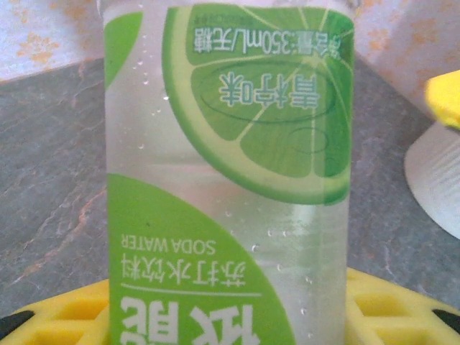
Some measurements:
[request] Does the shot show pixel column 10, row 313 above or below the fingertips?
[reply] In the shot, pixel column 10, row 313 is below the fingertips.
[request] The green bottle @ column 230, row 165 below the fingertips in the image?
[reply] No.
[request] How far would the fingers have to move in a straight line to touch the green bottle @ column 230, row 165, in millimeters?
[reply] About 56 mm from the green bottle @ column 230, row 165.
